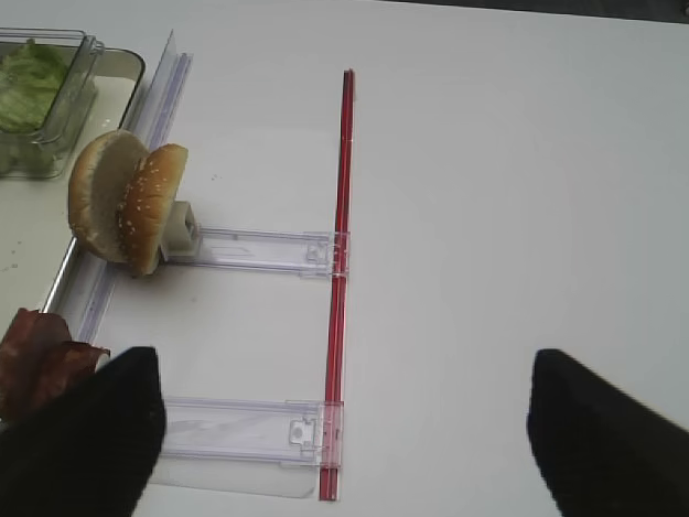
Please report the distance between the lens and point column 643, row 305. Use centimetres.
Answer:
about 40.3 centimetres
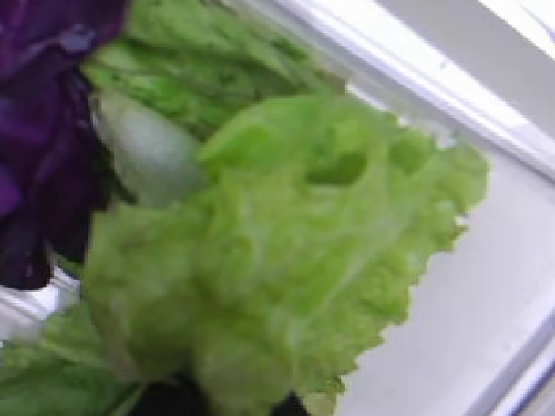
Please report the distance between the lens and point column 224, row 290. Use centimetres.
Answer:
about 10.2 centimetres
